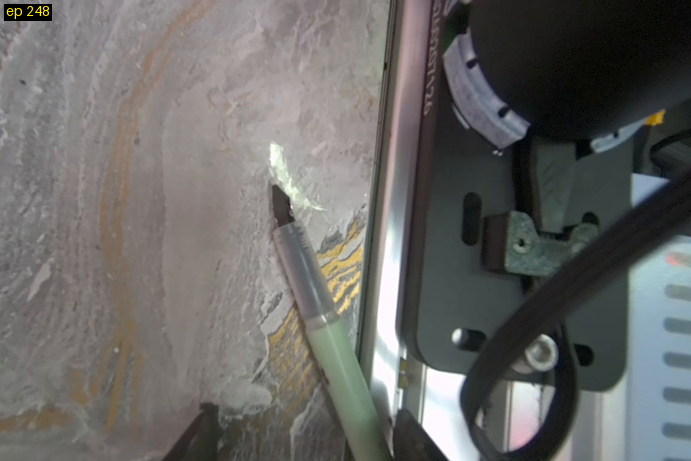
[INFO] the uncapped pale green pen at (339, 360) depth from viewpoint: 99mm.
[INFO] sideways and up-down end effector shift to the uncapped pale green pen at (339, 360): Right: 11mm and up: 13mm.
